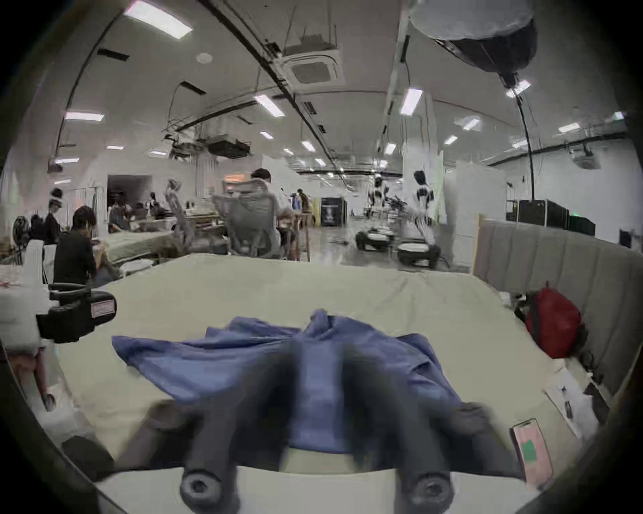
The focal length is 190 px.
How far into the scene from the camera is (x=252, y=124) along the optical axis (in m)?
6.596

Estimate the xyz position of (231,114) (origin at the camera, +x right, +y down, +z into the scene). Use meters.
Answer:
(-3.618, -5.722, 5.676)

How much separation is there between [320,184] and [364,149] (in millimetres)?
2392

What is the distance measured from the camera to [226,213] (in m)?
1.289

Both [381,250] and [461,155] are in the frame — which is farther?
[461,155]

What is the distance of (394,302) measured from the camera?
25.53 inches

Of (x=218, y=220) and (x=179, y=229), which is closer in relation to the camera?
(x=179, y=229)

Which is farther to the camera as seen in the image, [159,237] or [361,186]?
[361,186]

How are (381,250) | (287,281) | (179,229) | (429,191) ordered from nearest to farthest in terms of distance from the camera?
(287,281) < (179,229) < (429,191) < (381,250)

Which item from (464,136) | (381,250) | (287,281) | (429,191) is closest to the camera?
(287,281)

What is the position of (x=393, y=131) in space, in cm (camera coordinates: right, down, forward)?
(266.6, -470.2, 579.3)

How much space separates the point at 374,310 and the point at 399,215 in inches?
139.73

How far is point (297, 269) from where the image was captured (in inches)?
39.75

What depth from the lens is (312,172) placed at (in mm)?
7721

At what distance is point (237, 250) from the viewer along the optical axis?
1456 millimetres

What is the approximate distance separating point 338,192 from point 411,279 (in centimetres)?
723.0

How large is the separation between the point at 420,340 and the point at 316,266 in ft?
2.419

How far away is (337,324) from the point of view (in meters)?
0.452

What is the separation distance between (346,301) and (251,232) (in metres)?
1.035

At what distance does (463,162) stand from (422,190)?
0.930 m

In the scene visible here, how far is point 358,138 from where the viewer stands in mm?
6908

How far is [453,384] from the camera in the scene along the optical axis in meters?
0.271

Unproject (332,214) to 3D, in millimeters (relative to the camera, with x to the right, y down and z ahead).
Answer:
(438, -1670, 7337)
